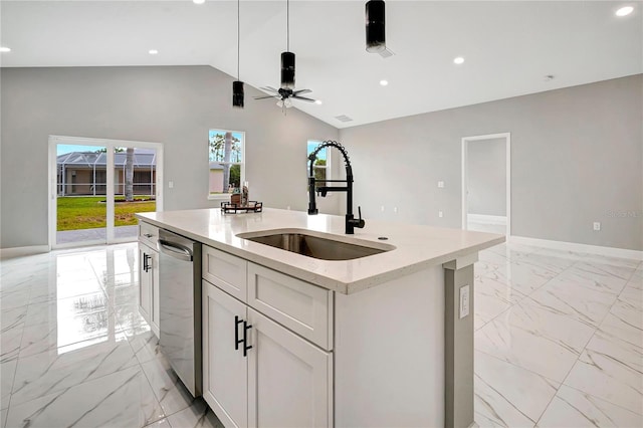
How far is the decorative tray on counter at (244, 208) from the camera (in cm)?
269.8
